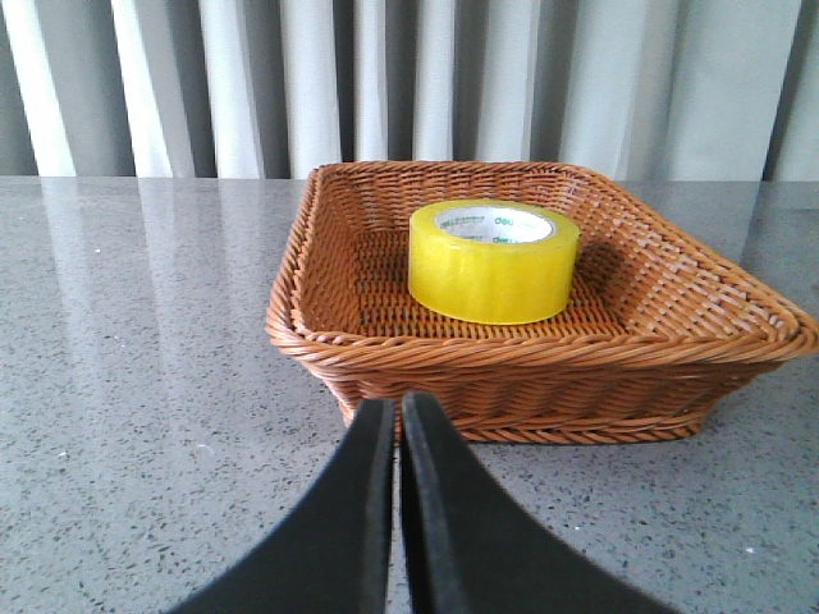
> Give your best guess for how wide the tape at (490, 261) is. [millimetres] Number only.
106
